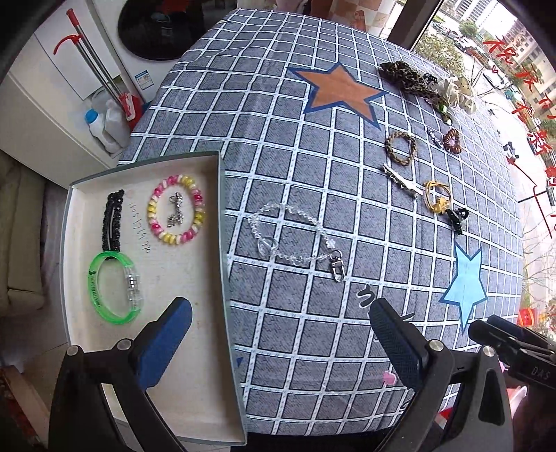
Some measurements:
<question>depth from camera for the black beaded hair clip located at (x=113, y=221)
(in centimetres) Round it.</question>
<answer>19 centimeters.</answer>
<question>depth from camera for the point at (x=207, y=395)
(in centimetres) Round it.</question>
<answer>17 centimeters.</answer>
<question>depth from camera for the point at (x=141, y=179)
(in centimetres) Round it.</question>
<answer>20 centimeters.</answer>
